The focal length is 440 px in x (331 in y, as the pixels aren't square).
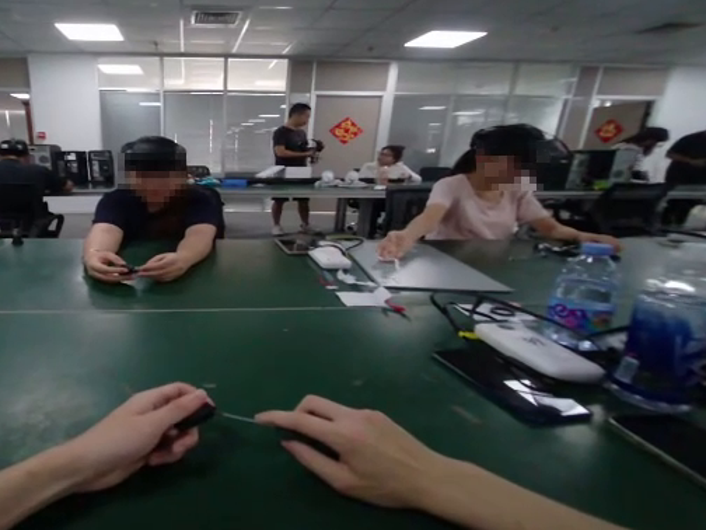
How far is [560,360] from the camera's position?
25.84 inches

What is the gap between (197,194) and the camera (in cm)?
117.7

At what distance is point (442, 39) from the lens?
180.98 inches

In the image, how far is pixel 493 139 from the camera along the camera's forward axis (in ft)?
5.283

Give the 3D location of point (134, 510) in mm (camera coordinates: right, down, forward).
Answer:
(-161, 244, 313)

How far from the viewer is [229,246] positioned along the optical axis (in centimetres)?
131.2

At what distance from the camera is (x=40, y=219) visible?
2.288 metres

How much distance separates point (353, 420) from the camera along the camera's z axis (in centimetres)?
38.9

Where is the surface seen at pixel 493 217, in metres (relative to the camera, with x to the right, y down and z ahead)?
(0.483, -0.246, 1.856)

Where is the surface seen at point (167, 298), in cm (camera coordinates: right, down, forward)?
(-37.9, 9.8, 85.3)

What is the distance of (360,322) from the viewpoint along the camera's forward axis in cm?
116.2

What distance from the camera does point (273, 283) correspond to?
3.594 ft
